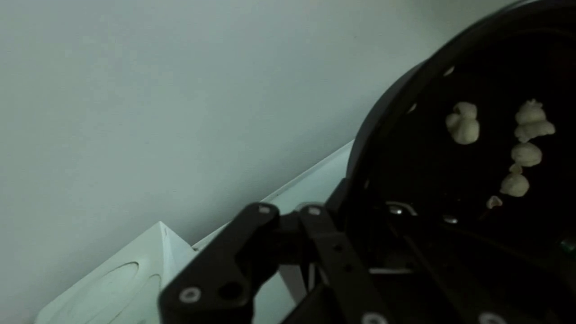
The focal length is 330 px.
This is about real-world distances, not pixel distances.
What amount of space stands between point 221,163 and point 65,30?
11.4 cm

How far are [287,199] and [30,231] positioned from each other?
16.0 centimetres

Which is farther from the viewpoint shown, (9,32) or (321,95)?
(321,95)

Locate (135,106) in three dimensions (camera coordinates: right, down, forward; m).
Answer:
(-0.090, -0.033, 0.192)

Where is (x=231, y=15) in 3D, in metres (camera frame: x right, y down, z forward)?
(-0.034, -0.086, 0.192)

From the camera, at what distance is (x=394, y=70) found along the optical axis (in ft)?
0.851

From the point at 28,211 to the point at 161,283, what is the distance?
9.5 centimetres

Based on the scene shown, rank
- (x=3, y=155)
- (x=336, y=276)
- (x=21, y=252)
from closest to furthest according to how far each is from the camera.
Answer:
(x=336, y=276) → (x=3, y=155) → (x=21, y=252)

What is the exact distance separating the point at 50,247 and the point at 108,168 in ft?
0.211

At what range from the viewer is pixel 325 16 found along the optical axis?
217 millimetres

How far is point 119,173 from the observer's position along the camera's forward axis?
20.6 cm

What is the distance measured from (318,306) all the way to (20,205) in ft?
0.638

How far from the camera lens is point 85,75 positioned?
0.573 ft

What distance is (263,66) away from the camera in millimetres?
214

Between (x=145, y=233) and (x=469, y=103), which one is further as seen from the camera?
(x=145, y=233)

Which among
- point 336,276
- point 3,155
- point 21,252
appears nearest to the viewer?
point 336,276

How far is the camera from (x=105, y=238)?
0.725 feet

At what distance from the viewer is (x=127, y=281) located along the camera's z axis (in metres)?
0.183

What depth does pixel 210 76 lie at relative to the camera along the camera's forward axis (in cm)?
20.3

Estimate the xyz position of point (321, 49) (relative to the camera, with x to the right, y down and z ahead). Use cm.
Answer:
(2.1, -7.8, 22.6)

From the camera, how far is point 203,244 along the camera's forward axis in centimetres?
23.9

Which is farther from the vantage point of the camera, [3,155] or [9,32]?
[3,155]

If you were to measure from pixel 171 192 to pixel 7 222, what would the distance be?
90 mm
